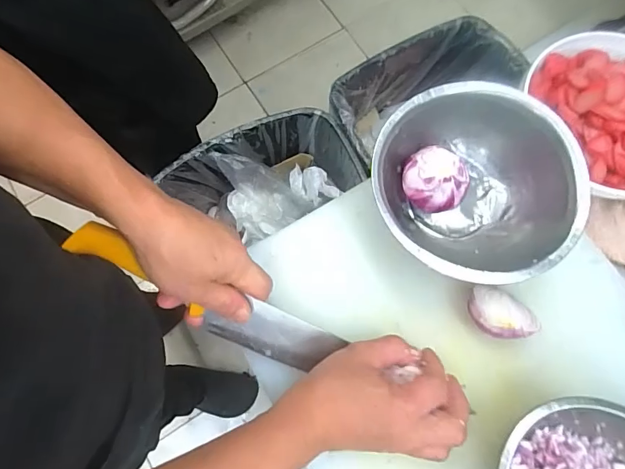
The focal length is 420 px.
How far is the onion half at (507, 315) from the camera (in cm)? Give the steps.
Endpoints: (472, 288), (534, 334)
True size ~ 6.8 cm
Apparent size = sqrt((534 - 472)**2 + (334 - 288)**2) = 77 px
Depth = focal length * true size / apparent size = 420 * 6.8 / 77 = 37.1 cm
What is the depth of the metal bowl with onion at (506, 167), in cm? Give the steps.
Endpoints: (371, 183), (591, 183)
True size ~ 19.9 cm
Apparent size = 591 - 371 = 220 px
Depth = focal length * true size / apparent size = 420 * 19.9 / 220 = 38.0 cm
